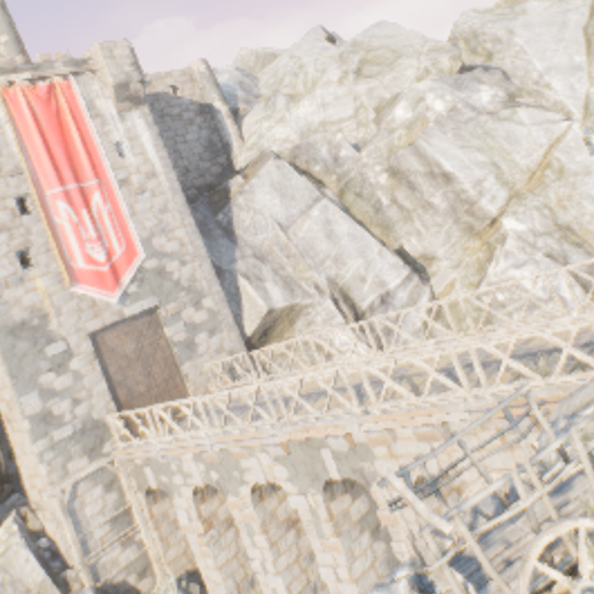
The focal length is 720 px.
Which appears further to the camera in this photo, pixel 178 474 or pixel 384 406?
pixel 178 474

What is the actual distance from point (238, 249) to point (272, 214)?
2395mm

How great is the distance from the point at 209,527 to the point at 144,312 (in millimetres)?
8182

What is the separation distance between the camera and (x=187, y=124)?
34.2m

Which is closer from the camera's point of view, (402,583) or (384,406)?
(402,583)

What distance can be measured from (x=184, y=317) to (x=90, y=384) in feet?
14.9

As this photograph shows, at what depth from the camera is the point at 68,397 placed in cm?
2529

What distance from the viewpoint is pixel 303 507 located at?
1959cm

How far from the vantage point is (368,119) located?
35.5 metres

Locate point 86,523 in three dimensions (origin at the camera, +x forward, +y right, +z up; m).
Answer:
(25.00, -6.76, -6.91)

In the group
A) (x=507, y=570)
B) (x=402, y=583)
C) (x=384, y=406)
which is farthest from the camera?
(x=384, y=406)

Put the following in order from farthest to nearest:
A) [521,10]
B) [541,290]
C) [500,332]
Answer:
1. [521,10]
2. [541,290]
3. [500,332]

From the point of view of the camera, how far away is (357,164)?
35.1m

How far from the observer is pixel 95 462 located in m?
25.5

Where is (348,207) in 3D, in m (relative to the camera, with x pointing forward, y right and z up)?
(34.30, 2.48, 4.53)

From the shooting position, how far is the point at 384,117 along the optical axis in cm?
3480

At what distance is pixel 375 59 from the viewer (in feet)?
125

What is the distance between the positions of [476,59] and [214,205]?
50.3 ft

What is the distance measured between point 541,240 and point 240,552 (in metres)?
16.8

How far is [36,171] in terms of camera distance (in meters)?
25.7

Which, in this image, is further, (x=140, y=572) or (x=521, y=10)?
(x=521, y=10)

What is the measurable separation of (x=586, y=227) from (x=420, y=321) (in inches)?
315

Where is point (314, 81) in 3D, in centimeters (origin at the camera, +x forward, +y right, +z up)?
(3626, 94, 1145)
